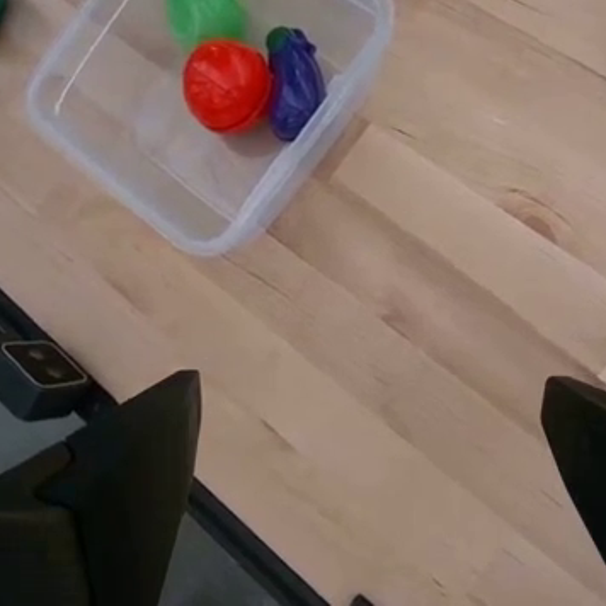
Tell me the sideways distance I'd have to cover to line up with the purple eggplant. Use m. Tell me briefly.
Around 0.022 m left.
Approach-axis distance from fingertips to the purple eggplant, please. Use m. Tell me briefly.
Approximately 0.244 m.
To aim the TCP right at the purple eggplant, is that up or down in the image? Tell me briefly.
Up in the wrist-cam view.
